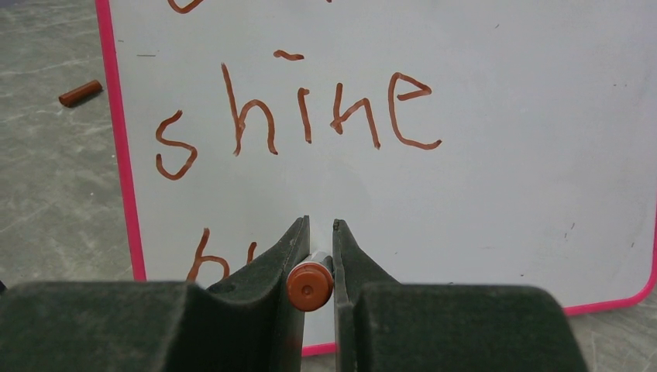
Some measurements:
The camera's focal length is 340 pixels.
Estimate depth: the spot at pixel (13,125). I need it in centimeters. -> 33.1
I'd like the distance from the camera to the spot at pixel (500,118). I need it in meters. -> 0.206
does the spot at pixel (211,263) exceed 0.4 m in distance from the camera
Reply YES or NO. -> NO
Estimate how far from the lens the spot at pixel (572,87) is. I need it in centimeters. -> 21.0
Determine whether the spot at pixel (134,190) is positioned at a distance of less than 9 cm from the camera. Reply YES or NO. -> NO
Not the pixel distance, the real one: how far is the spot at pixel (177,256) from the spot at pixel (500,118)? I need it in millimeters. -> 207
